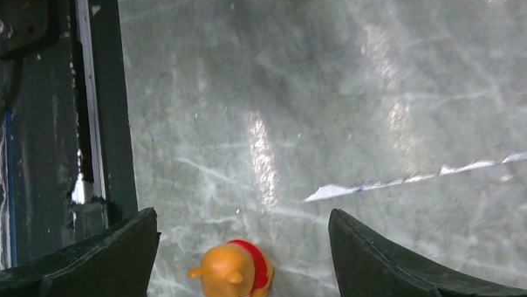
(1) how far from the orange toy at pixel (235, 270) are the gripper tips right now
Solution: From the fingertips, the distance to the orange toy at pixel (235, 270) comes to 0.9in.
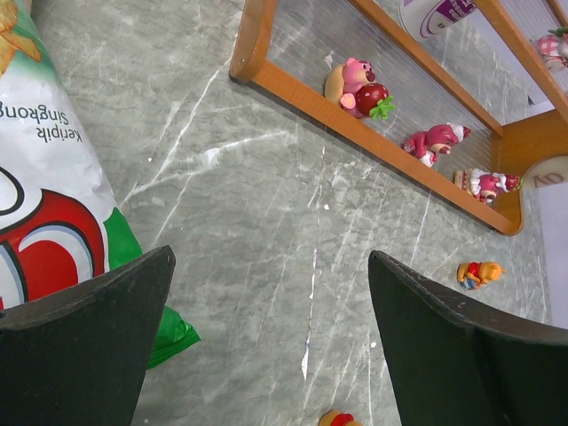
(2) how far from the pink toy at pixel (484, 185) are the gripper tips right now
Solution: From the fingertips, the distance to the pink toy at pixel (484, 185) comes to 16.3in.
